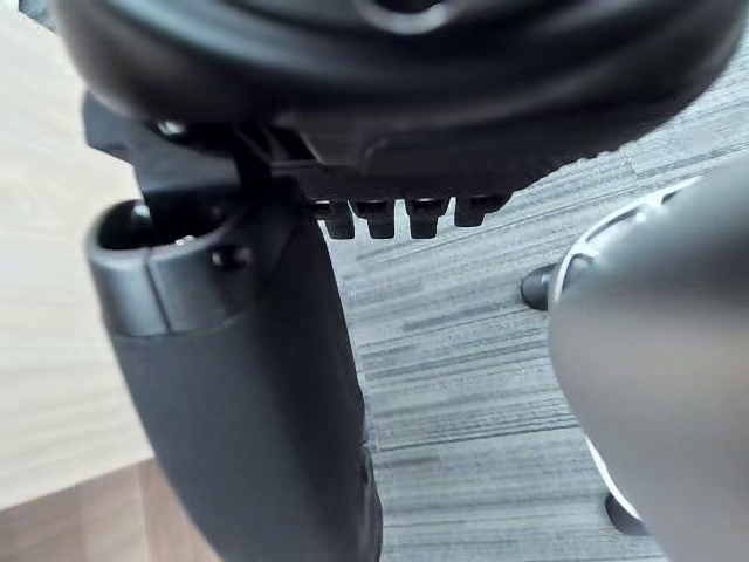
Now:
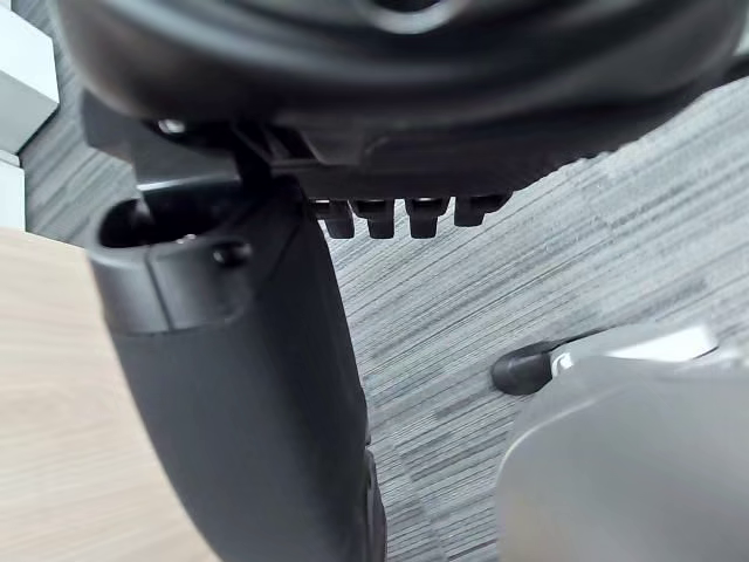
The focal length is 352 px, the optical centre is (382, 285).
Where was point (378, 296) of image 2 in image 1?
hidden
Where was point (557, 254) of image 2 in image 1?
[572, 194]
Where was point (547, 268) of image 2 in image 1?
[557, 206]
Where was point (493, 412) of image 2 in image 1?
[460, 335]
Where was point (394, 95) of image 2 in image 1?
on the gripper
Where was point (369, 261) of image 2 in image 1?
hidden
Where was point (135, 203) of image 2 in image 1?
on the gripper
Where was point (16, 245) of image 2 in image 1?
out of view
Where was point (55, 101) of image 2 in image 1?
out of view
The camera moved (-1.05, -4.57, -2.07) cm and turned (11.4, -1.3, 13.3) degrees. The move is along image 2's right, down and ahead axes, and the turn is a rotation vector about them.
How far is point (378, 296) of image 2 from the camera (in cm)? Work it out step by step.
Match in image 1: hidden, so can't triangulate
Estimated depth ≈ 68.8 cm
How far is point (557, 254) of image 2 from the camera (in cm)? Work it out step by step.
Match in image 1: (572, 194)
Lens distortion: small
With the camera's turn undone = (572, 194) rotated by (-11.4, 1.3, -13.3) degrees = (557, 224)
Shift in y = 224 - 254 = -30 px
Pixels from centre = 224 - 285 = -61 px
Depth = (focal length * move down - pixels from centre * move ahead) / shift = (352 * (-4.57) - (-61) * (-2.07)) / (-30) = (-1608.64 - 126.27) / (-30) = -1734.91 / (-30) = 57.8 cm
